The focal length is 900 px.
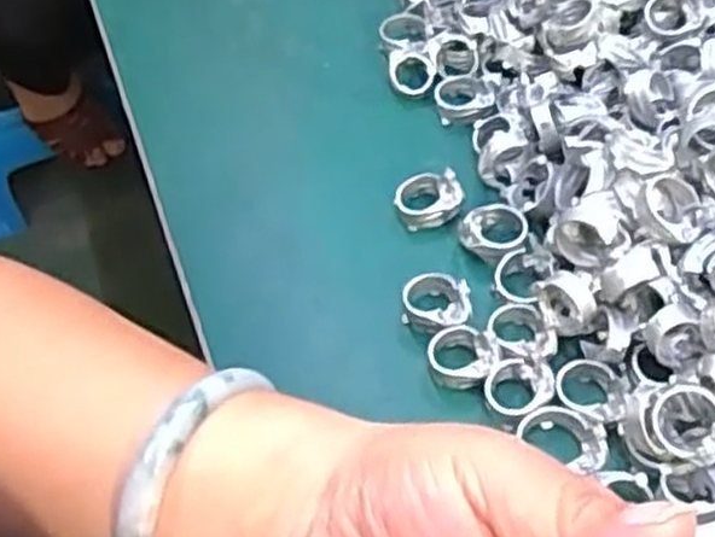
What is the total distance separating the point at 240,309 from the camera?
392 mm

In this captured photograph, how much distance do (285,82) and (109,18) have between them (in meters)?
0.114

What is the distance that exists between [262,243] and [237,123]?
0.076 meters

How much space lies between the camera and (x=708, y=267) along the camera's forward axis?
1.043ft

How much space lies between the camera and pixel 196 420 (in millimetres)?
269

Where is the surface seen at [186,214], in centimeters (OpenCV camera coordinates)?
(-7.7, -2.6, 42.7)

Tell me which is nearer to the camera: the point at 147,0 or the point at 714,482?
the point at 714,482

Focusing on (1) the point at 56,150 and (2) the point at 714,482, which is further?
(1) the point at 56,150

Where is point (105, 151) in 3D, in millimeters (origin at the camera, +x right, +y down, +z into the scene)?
(-332, -161, 1254)

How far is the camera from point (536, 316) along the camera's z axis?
0.358 metres

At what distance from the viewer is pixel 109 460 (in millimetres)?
279

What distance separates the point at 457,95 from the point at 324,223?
0.096 metres

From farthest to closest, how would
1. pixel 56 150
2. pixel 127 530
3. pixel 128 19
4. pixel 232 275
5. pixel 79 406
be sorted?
1. pixel 56 150
2. pixel 128 19
3. pixel 232 275
4. pixel 79 406
5. pixel 127 530

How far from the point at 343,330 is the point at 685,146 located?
0.158 meters

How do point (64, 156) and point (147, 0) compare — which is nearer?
point (147, 0)

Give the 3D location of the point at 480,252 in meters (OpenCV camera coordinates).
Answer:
(0.052, -0.007, 0.378)

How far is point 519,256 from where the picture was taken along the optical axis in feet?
1.229

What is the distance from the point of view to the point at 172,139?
0.456 metres

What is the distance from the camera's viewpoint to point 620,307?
1.121 feet

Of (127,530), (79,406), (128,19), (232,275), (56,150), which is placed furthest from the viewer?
(56,150)

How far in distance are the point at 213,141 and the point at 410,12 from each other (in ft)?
0.411

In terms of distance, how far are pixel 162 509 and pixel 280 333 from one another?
13.0 centimetres

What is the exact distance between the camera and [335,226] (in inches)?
16.05
